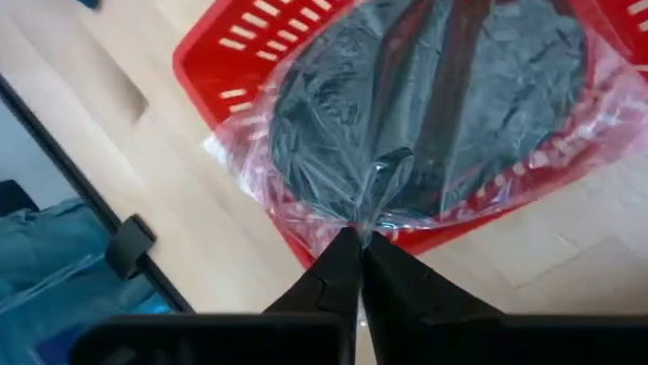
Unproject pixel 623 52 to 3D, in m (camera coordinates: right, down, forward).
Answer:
(0.109, -0.047, 0.127)

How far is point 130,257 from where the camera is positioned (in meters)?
0.254

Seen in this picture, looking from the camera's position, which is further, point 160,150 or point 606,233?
point 160,150

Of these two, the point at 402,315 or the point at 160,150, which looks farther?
the point at 160,150

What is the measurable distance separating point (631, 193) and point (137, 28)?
26.4 centimetres

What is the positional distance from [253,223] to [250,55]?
0.103 meters

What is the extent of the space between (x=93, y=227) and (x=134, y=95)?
0.390 ft

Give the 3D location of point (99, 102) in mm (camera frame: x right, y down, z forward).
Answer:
(-153, -54, 236)

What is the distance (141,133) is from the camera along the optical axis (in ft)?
0.751

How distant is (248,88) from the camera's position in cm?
15.1

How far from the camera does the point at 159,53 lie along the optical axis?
20.8cm

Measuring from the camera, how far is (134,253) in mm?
252

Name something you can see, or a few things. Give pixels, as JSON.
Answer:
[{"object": "bagged dark disc", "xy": [429, 104]}]

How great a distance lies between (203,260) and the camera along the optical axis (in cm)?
23.8

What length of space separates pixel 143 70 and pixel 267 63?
4.12 inches

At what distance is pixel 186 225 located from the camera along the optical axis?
235 mm

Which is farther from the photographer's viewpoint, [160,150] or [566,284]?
[160,150]

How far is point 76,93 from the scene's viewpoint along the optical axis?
9.51 inches
